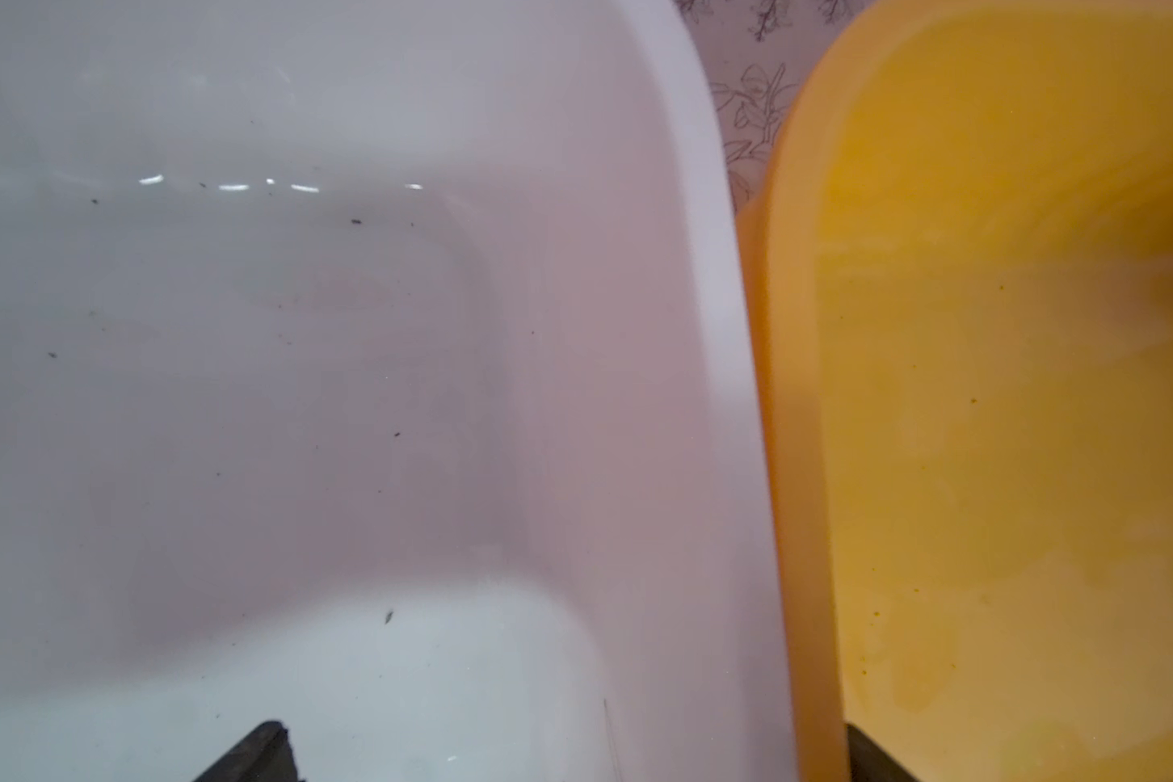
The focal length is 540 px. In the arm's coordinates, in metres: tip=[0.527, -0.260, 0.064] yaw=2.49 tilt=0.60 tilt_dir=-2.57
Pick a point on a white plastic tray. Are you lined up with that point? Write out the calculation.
White plastic tray: at (711, 267)
Going straight down, the gripper lands at: (527, 660)
Error right in the picture: about 0.015 m
Error up in the picture: about 0.069 m
Picture right, in the arm's axes = (cos(yaw), sin(yaw)) = (cos(2.49), sin(2.49)) = (-0.795, 0.606)
Picture up, in the arm's axes = (-sin(yaw), cos(yaw)) = (-0.606, -0.795)
Move = error right * picture right + error up * picture up = 0.015 * (-0.795, 0.606) + 0.069 * (-0.606, -0.795) = (-0.054, -0.046) m
Goal = tip + move = (0.527, -0.260) + (-0.054, -0.046) = (0.473, -0.306) m
Length of the move = sqrt((-0.054)^2 + (-0.046)^2) = 0.071 m
Lined up (within 0.02 m)? 0.071 >= 0.02, so no
